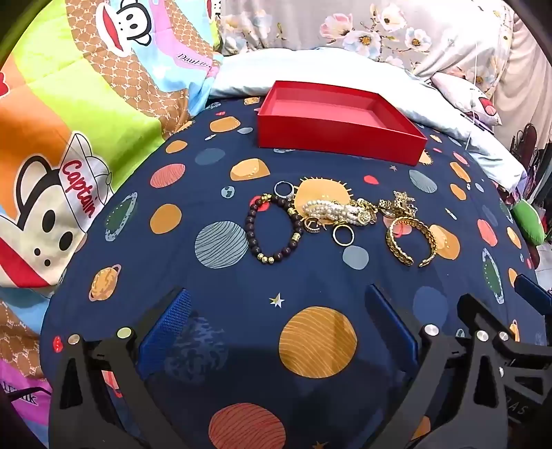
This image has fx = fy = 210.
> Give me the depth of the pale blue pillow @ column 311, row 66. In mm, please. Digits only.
638
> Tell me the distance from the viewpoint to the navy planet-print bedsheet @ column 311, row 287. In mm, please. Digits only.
154
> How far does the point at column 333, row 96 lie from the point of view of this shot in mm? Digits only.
400
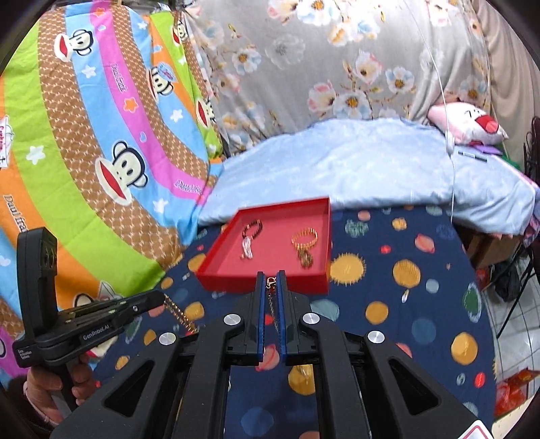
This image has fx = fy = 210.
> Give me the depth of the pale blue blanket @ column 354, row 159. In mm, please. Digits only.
670
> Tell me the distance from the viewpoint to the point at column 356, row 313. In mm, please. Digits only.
263
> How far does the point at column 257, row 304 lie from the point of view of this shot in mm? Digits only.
92
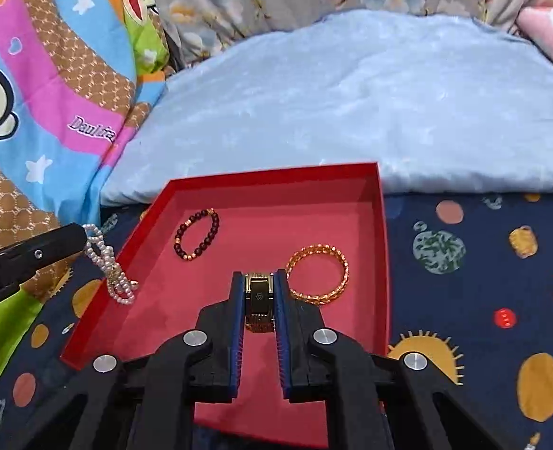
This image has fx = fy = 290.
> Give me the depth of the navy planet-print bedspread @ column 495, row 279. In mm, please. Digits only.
197
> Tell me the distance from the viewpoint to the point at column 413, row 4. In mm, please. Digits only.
679
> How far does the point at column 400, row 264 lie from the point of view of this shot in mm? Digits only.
236
